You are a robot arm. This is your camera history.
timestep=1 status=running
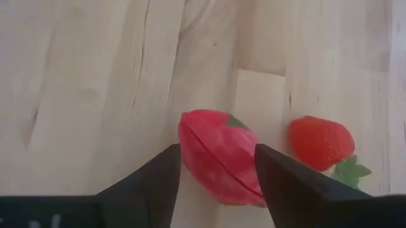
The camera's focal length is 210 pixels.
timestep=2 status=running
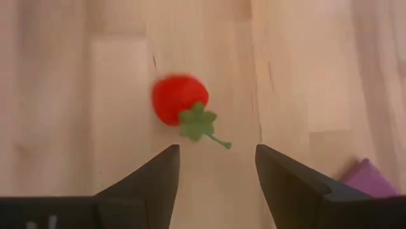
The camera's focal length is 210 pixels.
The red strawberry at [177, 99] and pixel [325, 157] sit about 146 mm from each other.
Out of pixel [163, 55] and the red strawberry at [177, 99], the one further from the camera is pixel [163, 55].
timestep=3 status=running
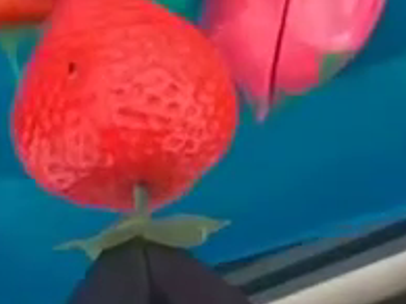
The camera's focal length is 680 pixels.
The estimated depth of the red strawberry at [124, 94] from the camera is 106 mm.
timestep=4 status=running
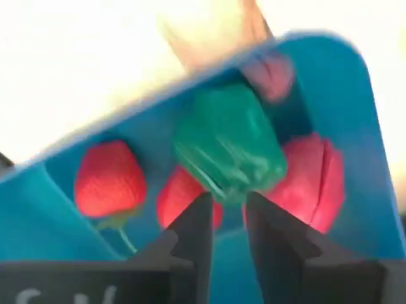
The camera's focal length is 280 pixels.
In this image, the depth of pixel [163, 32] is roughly 139 mm.
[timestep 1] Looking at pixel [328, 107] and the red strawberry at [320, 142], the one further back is pixel [328, 107].
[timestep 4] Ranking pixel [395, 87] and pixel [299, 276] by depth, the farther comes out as pixel [395, 87].
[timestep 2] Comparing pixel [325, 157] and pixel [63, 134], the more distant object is pixel [325, 157].
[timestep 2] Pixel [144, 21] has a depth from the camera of 170 mm.
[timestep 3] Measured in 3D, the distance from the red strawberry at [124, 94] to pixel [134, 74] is 4 mm.
